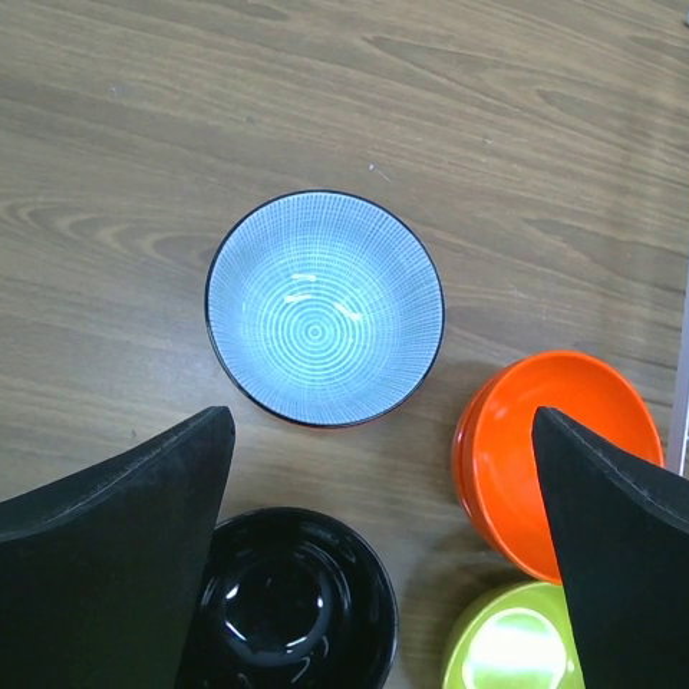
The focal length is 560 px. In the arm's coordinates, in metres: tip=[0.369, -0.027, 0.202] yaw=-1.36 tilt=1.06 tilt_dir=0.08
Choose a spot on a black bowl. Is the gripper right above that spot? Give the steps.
Black bowl: at (297, 610)
Where the gripper would land: (324, 436)
Offset right in the picture ≈ -0.012 m
Offset up in the picture ≈ -0.091 m
Picture right, in the arm's axes = (cos(yaw), sin(yaw)) = (cos(-1.36), sin(-1.36)) = (0.209, -0.978)
Picture up, in the arm's axes = (-sin(yaw), cos(yaw)) = (0.978, 0.209)
Move = offset right × picture right + offset up × picture up = -0.012 × (0.209, -0.978) + (-0.091) × (0.978, 0.209) = (-0.092, -0.007) m
Target = tip + move = (0.369, -0.027) + (-0.092, -0.007) = (0.277, -0.034) m
Length of the move = √((-0.092)² + (-0.007)²) = 0.092 m
Lined up (within 0.02 m)? 0.092 ≥ 0.02, so no
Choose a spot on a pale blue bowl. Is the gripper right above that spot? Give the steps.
Pale blue bowl: at (323, 297)
Where the gripper would land: (324, 436)
Offset right in the picture ≈ -0.005 m
Offset up in the picture ≈ 0.072 m
Picture right, in the arm's axes = (cos(yaw), sin(yaw)) = (cos(-1.36), sin(-1.36)) = (0.209, -0.978)
Picture up, in the arm's axes = (-sin(yaw), cos(yaw)) = (0.978, 0.209)
Move = offset right × picture right + offset up × picture up = -0.005 × (0.209, -0.978) + 0.072 × (0.978, 0.209) = (0.069, 0.020) m
Target = tip + move = (0.369, -0.027) + (0.069, 0.020) = (0.438, -0.007) m
Length of the move = √(0.069² + 0.020²) = 0.072 m
Lined up (within 0.02 m)? 0.072 ≥ 0.02, so no
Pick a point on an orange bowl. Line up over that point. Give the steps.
Orange bowl: at (569, 381)
Where the gripper would land: (324, 436)
Offset right in the picture ≈ 0.123 m
Offset up in the picture ≈ 0.028 m
Picture right, in the arm's axes = (cos(yaw), sin(yaw)) = (cos(-1.36), sin(-1.36)) = (0.209, -0.978)
Picture up, in the arm's axes = (-sin(yaw), cos(yaw)) = (0.978, 0.209)
Move = offset right × picture right + offset up × picture up = 0.123 × (0.209, -0.978) + 0.028 × (0.978, 0.209) = (0.053, -0.114) m
Target = tip + move = (0.369, -0.027) + (0.053, -0.114) = (0.422, -0.141) m
Length of the move = √(0.053² + (-0.114)²) = 0.126 m
Lined up before the move (within 0.02 m)? 0.126 ≥ 0.02, so no
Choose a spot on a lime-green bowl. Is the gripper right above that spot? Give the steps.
Lime-green bowl: at (511, 639)
Where the gripper would land: (324, 436)
Offset right in the picture ≈ 0.110 m
Offset up in the picture ≈ -0.117 m
Picture right, in the arm's axes = (cos(yaw), sin(yaw)) = (cos(-1.36), sin(-1.36)) = (0.209, -0.978)
Picture up, in the arm's axes = (-sin(yaw), cos(yaw)) = (0.978, 0.209)
Move = offset right × picture right + offset up × picture up = 0.110 × (0.209, -0.978) + (-0.117) × (0.978, 0.209) = (-0.091, -0.132) m
Target = tip + move = (0.369, -0.027) + (-0.091, -0.132) = (0.278, -0.159) m
Length of the move = √((-0.091)² + (-0.132)²) = 0.160 m
Lined up (within 0.02 m)? 0.160 ≥ 0.02, so no
